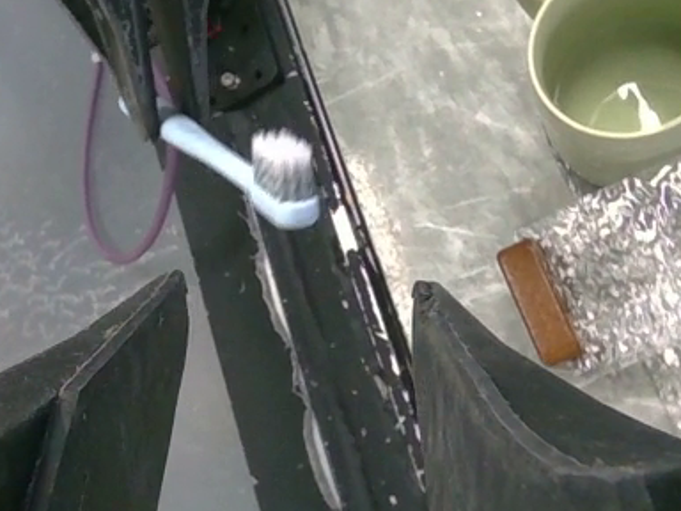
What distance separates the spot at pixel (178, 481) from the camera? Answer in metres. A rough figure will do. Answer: It's roughly 0.52 metres from the lens.
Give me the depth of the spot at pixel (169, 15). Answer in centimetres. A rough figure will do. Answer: About 23 centimetres from the camera.
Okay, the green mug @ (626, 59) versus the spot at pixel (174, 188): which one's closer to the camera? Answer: The green mug @ (626, 59) is the nearer one.
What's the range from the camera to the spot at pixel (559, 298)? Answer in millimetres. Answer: Roughly 362 millimetres from the viewpoint.
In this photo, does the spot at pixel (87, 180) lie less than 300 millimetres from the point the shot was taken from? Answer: No
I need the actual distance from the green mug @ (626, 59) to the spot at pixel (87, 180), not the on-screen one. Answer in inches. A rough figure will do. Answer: Approximately 16 inches.
